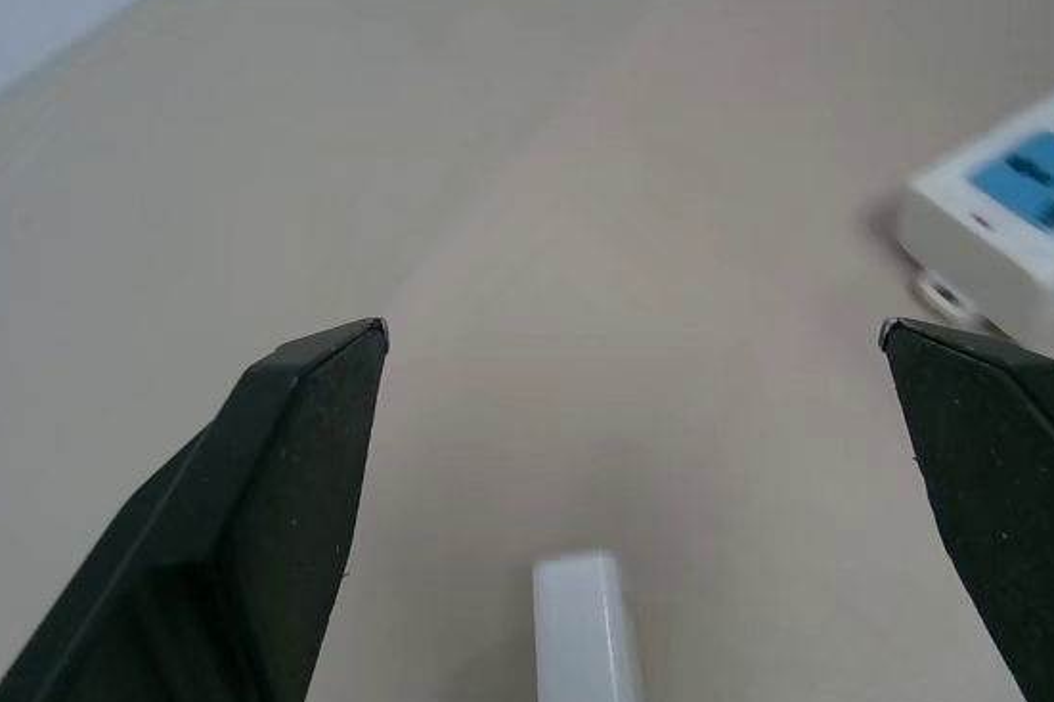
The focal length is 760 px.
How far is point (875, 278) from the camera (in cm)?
27.4
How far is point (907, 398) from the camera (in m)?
0.098
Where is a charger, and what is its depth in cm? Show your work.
Position in the image: (588, 639)
Edges: (536, 649), (634, 646)
Size in the image = √((634 − 536)² + (649 − 646)²) = 98 px
Physical size ≈ 2.5 cm
Depth = focal length × physical size ÷ size in the image = 760 × 2.5 ÷ 98 = 19.4 cm
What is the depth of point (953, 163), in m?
0.258
